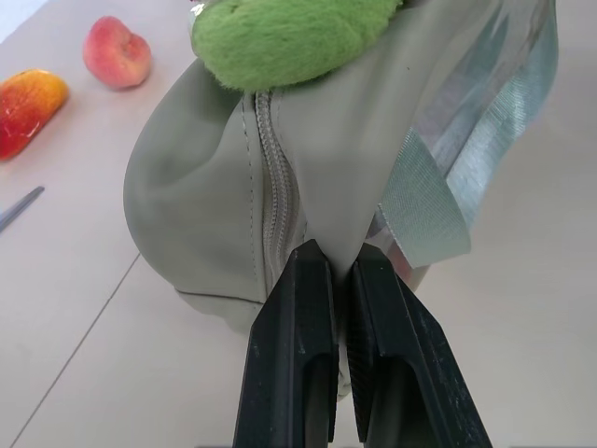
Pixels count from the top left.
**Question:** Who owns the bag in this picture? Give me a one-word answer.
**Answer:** Unknown

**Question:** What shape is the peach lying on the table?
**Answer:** The peach is roughly round.

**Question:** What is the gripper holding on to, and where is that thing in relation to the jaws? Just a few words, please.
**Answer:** Grey fabric bag, between the jaws

**Question:** What distance separates the zipper seen at column 275, row 201 from the camera? (Unit: cm) Number only.
**Answer:** 10.0

